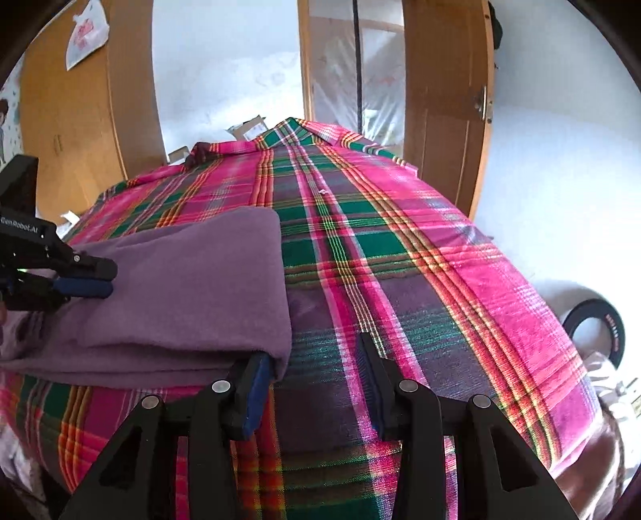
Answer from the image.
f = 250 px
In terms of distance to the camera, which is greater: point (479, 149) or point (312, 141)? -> point (479, 149)
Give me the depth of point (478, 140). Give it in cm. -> about 85.8 cm
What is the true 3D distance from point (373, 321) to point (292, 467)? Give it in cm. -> about 9.4 cm
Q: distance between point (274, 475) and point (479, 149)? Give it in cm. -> about 129.4 cm
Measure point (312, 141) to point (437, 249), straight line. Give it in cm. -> about 53.1 cm
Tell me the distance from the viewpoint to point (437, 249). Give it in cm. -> about 20.1 cm
